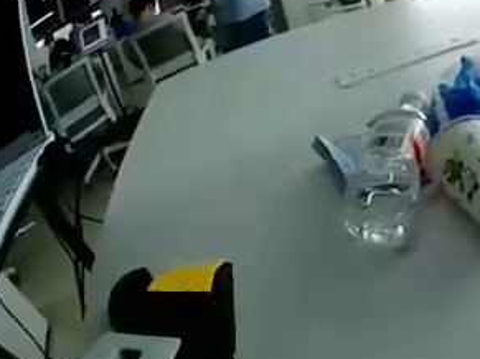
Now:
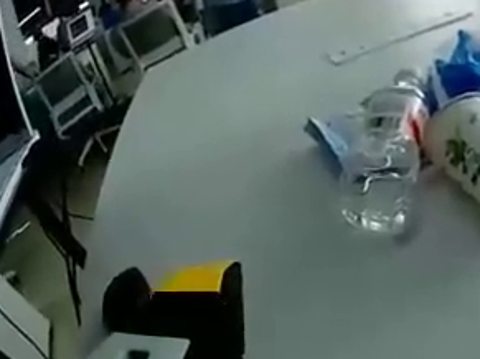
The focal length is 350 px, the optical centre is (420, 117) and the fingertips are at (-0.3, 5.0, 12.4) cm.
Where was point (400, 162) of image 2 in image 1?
[401, 179]
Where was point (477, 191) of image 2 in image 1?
[473, 208]
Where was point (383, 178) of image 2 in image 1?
[384, 193]
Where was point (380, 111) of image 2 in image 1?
[383, 131]
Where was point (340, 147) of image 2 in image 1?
[346, 164]
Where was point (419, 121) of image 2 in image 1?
[420, 141]
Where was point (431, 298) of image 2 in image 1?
[426, 307]
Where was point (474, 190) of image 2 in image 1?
[470, 207]
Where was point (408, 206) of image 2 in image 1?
[407, 221]
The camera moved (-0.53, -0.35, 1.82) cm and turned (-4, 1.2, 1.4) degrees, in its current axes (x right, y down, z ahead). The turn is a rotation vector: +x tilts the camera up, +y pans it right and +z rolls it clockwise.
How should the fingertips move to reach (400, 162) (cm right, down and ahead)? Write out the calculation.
Same point in image 1: (401, 179)
Lens distortion: small
Without the rotation = (401, 179) rotated by (4, -1.2, -1.4) degrees = (395, 155)
Shift in y = 155 - 162 = -7 px, too small to triangulate
Depth by eye ≈ 27.7 cm
Right of the camera = (x - centre x) · depth / focal length = (400 - 420) · 27.7 / 350 = -1.6 cm
Down from the camera = (y - centre y) · depth / focal length = (162 - 117) · 27.7 / 350 = 3.6 cm
Offset = (right, down, depth) - fingertips = (-1.6, 3.6, 27.7) - (-0.3, 5.0, 12.4) = (-1.3, -1.4, 15.3) cm
Would the fingertips close on that exact spot? no
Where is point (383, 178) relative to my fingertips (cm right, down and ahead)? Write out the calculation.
Same point in image 1: (384, 193)
Lens distortion: small
Without the rotation = (384, 193) rotated by (4, -1.2, -1.4) degrees = (379, 169)
Shift in y = 169 - 178 = -9 px, too small to triangulate
Depth by eye ≈ 27.6 cm
Right of the camera = (x - centre x) · depth / focal length = (383 - 420) · 27.6 / 350 = -2.9 cm
Down from the camera = (y - centre y) · depth / focal length = (178 - 117) · 27.6 / 350 = 4.8 cm
Offset = (right, down, depth) - fingertips = (-2.9, 4.8, 27.6) - (-0.3, 5.0, 12.4) = (-2.6, -0.2, 15.2) cm
Would the fingertips close on that exact spot? no
